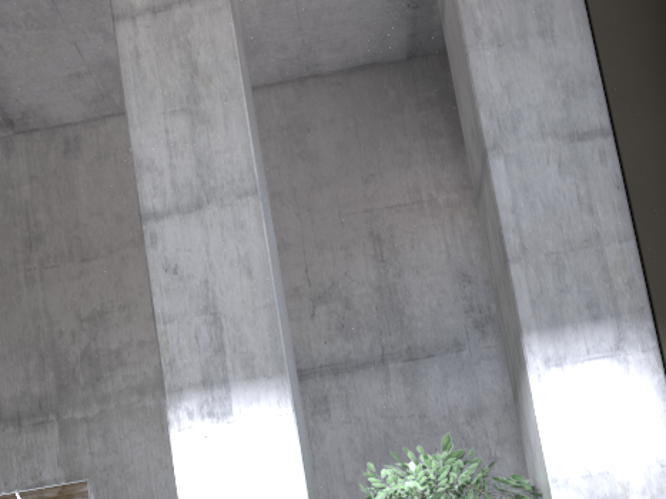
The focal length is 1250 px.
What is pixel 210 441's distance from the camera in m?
3.91

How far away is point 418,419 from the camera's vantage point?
24.0 feet

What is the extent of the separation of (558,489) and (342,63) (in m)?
4.60

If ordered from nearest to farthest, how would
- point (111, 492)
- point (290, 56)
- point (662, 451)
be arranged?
point (662, 451), point (111, 492), point (290, 56)

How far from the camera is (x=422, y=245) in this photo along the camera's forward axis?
766 centimetres

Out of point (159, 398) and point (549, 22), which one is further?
point (159, 398)

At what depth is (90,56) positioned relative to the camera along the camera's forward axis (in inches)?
289

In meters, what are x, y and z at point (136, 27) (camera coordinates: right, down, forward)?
(-0.67, -0.74, 4.39)

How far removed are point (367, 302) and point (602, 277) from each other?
11.9 ft

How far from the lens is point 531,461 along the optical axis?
417 cm

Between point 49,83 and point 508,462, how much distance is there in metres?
3.50

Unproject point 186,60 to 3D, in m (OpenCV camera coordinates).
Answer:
(-0.50, -0.63, 4.33)

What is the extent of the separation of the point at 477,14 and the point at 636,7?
51cm

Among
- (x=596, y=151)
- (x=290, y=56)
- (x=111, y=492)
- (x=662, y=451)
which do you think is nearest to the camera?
(x=662, y=451)

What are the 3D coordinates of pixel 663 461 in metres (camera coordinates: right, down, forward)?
(1.01, 0.64, 3.81)

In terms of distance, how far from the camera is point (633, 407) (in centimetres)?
387

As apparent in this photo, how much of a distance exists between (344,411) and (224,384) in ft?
11.4

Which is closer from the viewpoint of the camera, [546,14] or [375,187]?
[546,14]

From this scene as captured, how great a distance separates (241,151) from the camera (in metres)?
4.22

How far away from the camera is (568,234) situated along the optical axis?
13.3ft

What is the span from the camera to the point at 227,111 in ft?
14.0

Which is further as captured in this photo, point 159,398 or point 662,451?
point 159,398

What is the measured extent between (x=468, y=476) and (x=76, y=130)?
476 centimetres
